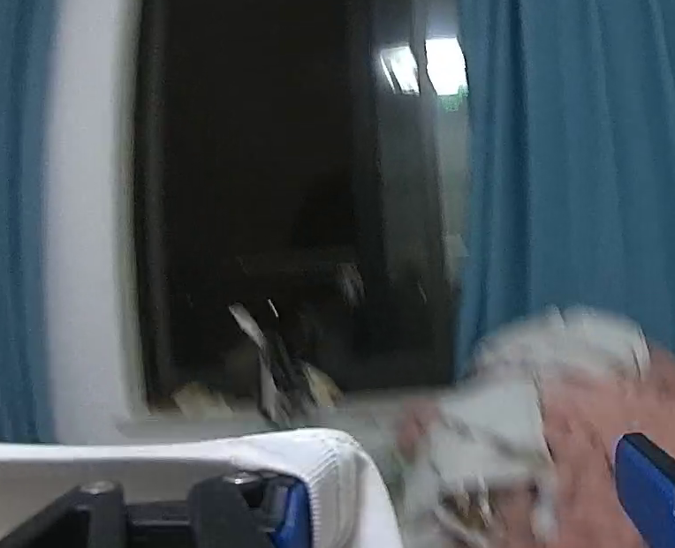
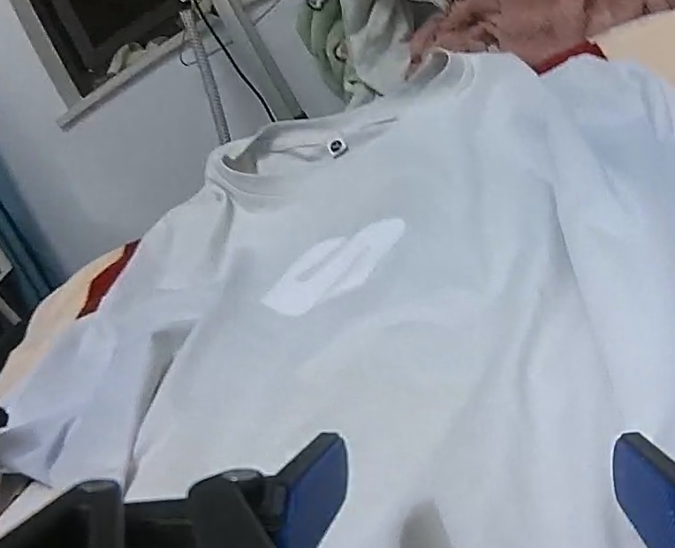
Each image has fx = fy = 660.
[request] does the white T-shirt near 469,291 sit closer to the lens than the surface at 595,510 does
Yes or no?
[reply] No
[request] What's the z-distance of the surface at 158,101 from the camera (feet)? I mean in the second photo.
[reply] 5.6
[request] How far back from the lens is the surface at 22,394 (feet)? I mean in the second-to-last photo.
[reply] 6.1
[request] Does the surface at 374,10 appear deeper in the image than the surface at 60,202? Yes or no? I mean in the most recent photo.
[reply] No
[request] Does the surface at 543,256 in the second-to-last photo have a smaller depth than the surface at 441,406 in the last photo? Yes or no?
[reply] No
